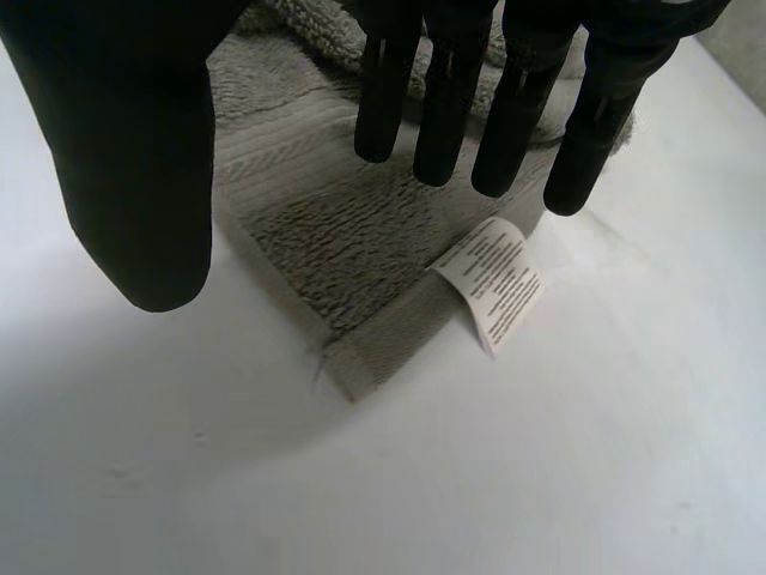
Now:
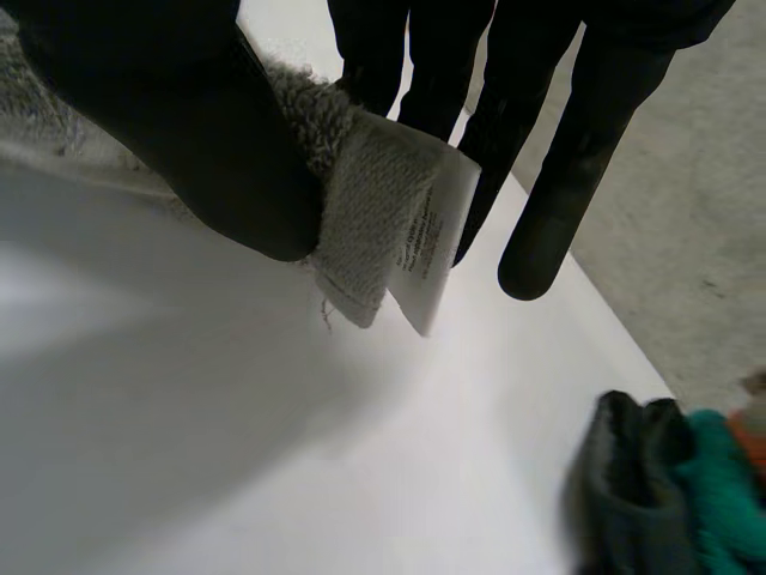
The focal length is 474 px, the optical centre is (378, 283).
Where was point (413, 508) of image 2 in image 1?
[722, 434]
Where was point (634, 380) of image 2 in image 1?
out of view
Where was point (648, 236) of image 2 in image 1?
out of view
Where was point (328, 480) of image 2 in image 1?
[654, 401]
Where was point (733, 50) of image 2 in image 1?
out of view
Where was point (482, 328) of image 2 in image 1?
[755, 278]
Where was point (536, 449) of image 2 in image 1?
out of view
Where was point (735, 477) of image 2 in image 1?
out of view
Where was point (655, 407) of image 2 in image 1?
out of view
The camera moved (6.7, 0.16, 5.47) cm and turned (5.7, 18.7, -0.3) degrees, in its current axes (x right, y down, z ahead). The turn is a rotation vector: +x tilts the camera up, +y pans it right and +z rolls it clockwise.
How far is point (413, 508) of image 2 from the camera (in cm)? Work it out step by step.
In image 1: (722, 434)
Lens distortion: small
Without the rotation = (722, 434) rotated by (-5.7, -18.7, 0.3) degrees = (532, 461)
Parallax in x = 532 - 413 = 119 px
Pixels from centre = 532 - 378 = 154 px
Depth = (focal length * move right - pixels from centre * move ahead) / parallax = (474 * 6.7 - 154 * 5.47) / 119 = (3175.8 - 842.38) / 119 = 2333.42 / 119 = 19.6 cm
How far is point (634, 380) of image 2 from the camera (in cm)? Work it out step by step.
In image 1: out of view, so can't triangulate
Depth by eye: about 50.1 cm
